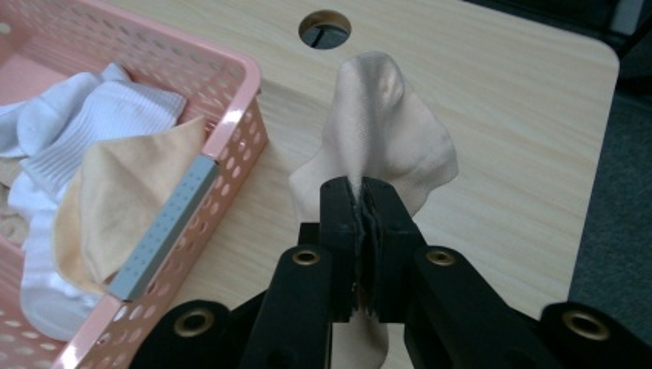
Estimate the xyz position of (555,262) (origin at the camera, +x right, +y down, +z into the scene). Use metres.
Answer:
(0.159, 0.054, 0.230)

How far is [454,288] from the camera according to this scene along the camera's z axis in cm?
6.2

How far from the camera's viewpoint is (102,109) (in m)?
0.259

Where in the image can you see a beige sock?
(380, 142)

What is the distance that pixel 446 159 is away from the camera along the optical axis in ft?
0.477

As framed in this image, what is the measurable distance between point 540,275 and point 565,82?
0.168 m

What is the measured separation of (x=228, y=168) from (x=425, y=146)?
13.6 cm

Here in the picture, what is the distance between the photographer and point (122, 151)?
0.694 feet

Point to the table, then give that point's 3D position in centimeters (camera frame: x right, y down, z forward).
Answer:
(522,122), at (15.9, -5.0, 26.9)

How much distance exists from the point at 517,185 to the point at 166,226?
239 millimetres

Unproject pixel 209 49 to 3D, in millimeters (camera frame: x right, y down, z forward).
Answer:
(-70, -82, 203)

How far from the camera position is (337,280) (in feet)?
0.258

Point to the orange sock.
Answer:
(116,208)

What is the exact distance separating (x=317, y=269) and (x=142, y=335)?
201mm

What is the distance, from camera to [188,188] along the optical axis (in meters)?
0.170

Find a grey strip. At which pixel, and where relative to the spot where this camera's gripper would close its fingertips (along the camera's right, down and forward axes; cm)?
(165, 223), offset (-8.7, 1.3, 5.1)

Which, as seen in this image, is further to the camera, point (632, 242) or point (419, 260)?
point (632, 242)

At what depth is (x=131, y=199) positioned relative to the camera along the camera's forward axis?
204 millimetres

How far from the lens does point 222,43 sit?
12.27 inches

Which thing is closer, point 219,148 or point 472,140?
point 219,148

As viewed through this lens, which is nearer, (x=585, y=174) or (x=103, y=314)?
(x=103, y=314)
